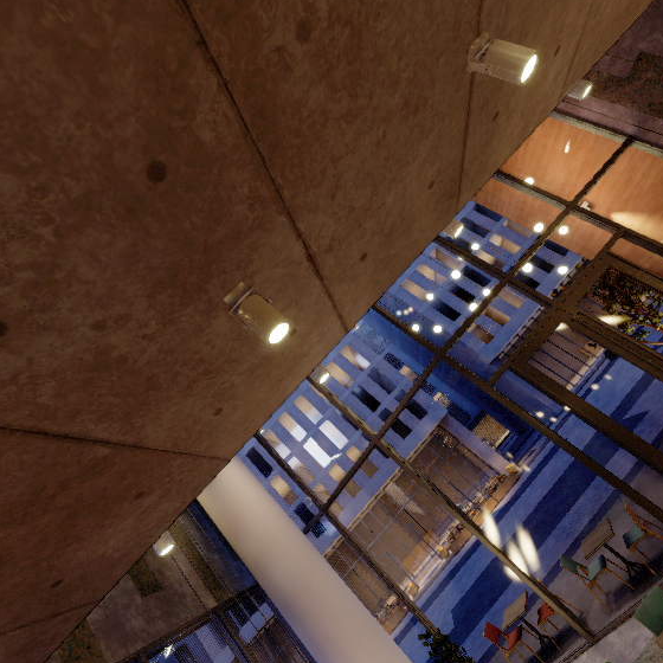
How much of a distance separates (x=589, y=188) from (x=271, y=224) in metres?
8.35

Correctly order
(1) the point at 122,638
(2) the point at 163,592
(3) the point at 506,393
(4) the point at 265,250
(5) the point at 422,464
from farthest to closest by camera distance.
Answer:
1. (5) the point at 422,464
2. (3) the point at 506,393
3. (2) the point at 163,592
4. (1) the point at 122,638
5. (4) the point at 265,250

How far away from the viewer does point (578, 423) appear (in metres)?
20.9

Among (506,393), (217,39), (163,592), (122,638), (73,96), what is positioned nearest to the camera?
(73,96)

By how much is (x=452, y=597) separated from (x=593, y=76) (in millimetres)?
18852

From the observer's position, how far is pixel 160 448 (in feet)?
7.59

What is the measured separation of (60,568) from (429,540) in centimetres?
3431

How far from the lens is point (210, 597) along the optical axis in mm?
6417

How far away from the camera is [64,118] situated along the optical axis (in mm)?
1041

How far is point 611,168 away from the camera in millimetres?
8845

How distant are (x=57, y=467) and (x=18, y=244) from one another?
1.18 meters

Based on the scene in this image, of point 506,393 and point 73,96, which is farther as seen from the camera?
point 506,393

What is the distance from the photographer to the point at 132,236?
1.38 m

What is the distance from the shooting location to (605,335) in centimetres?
663

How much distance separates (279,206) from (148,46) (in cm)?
83

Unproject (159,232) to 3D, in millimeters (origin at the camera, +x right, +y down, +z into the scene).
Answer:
(-668, -380, 1454)

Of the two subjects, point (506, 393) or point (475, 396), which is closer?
point (506, 393)

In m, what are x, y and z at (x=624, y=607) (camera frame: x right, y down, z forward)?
(4.54, 4.31, 5.91)

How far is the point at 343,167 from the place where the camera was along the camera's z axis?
6.65 feet

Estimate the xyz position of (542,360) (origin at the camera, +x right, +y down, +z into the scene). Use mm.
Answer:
(20270, 2853, 37125)

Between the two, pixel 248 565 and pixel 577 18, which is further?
pixel 248 565

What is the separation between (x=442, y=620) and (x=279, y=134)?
63.0ft

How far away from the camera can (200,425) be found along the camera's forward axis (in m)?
2.50
